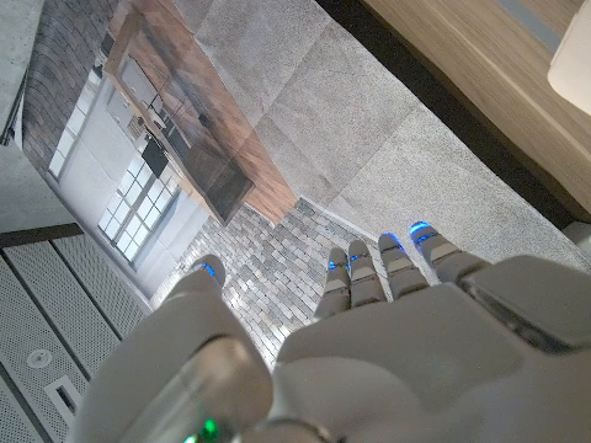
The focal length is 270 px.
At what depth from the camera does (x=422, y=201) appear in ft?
1.582

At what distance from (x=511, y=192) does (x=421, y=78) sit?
237 mm

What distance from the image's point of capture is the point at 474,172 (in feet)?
1.483

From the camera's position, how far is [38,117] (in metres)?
0.816

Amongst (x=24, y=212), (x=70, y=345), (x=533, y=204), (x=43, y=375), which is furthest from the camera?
(x=24, y=212)

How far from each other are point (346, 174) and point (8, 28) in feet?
3.475

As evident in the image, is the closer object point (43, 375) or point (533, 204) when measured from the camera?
point (533, 204)

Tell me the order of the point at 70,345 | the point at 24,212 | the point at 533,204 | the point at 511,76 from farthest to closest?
the point at 24,212 > the point at 70,345 > the point at 533,204 > the point at 511,76

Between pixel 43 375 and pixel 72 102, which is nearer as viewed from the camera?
pixel 72 102

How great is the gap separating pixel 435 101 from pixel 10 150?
1.443 m

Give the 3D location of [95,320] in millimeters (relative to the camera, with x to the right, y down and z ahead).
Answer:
(-956, 437, 1280)

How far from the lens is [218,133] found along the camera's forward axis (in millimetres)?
609

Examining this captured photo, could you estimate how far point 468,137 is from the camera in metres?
0.486

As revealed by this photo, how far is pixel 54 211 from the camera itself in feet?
4.609

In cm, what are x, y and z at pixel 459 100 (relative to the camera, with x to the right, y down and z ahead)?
(28.8, -19.4, 48.8)

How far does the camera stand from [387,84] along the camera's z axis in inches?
19.06

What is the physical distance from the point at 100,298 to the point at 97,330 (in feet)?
0.549

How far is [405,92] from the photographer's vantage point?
0.473 m

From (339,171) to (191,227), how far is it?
1.229ft

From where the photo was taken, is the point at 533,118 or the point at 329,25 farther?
the point at 329,25

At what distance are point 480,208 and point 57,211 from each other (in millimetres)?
1819

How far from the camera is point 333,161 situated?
0.528 metres

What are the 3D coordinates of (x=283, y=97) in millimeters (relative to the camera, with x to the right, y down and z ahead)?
(-23, -224, 551)
